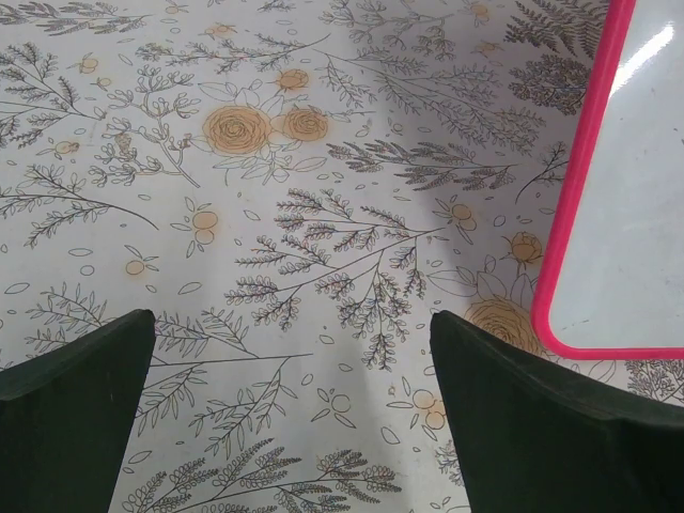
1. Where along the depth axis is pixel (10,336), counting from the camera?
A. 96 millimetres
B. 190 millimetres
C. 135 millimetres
B
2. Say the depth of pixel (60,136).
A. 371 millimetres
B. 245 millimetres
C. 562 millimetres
B
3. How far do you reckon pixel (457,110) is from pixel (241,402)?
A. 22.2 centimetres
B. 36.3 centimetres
A
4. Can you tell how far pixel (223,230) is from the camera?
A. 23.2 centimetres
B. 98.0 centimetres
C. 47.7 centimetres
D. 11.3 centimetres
A
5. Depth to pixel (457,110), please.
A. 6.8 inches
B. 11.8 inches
B
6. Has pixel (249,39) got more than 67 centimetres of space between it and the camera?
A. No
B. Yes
A
